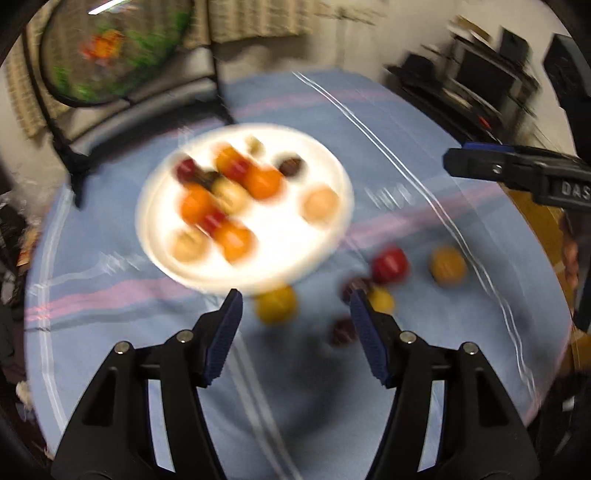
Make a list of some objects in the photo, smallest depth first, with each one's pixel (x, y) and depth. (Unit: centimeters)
1. dark purple fruit: [344, 333]; 17.9 cm
2. beige round fruit: [381, 300]; 19.4 cm
3. red apple: [392, 265]; 19.9 cm
4. dark purple fruit: [366, 284]; 20.2 cm
5. beige round fruit: [448, 267]; 20.4 cm
6. beige round fruit: [192, 245]; 20.6 cm
7. orange fruit: [236, 241]; 20.8 cm
8. red apple: [213, 220]; 22.4 cm
9. orange fruit: [197, 202]; 22.8 cm
10. beige round fruit: [320, 205]; 23.0 cm
11. beige round fruit: [232, 198]; 23.4 cm
12. white plate: [288, 249]; 23.7 cm
13. orange fruit: [265, 183]; 24.8 cm
14. dark purple fruit: [186, 170]; 26.4 cm
15. dark purple fruit: [290, 167]; 27.5 cm
16. orange fruit: [225, 158]; 27.7 cm

